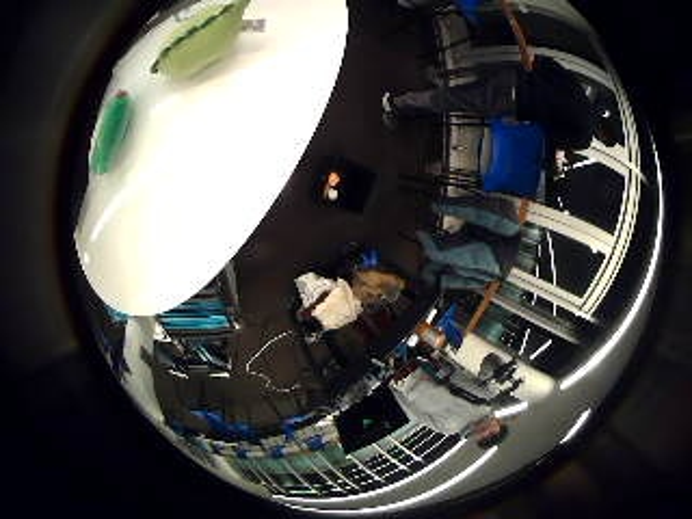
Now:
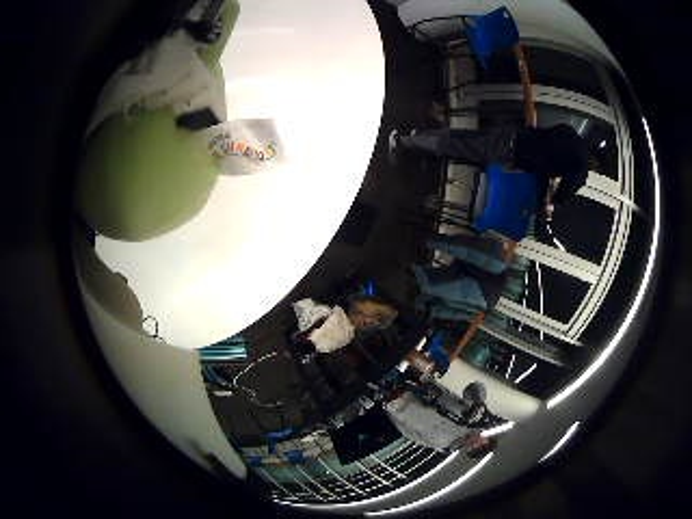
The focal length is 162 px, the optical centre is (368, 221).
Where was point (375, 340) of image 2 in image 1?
[383, 316]
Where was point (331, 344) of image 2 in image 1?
[337, 320]
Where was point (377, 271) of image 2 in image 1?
[381, 242]
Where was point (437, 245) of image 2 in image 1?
[443, 209]
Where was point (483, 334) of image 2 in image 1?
[496, 307]
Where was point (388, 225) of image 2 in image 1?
[389, 193]
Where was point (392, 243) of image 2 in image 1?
[395, 212]
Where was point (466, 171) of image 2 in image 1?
[469, 137]
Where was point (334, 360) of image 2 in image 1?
[343, 339]
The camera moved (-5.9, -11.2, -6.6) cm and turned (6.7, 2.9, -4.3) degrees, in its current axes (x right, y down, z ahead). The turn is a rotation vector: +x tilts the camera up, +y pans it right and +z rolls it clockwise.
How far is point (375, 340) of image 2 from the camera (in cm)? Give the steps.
Same point in image 1: (383, 316)
Lens distortion: too large to triangulate
Depth by eye ≈ 144.5 cm
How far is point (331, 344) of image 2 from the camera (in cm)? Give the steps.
Same point in image 1: (337, 320)
Lens distortion: too large to triangulate
Depth by eye ≈ 101.7 cm
